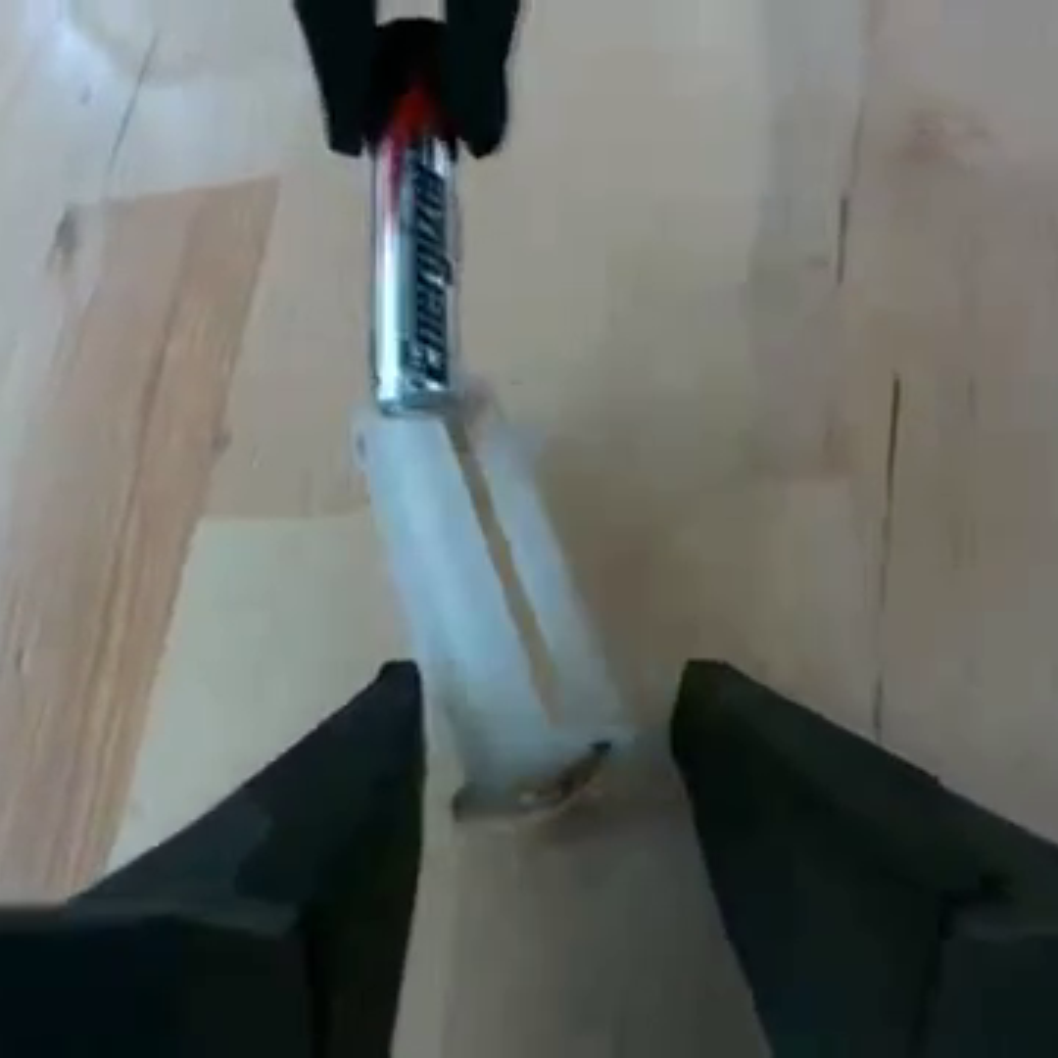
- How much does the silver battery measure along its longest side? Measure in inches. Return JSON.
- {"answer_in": 1.2}
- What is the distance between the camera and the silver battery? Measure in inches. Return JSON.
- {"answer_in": 4.0}
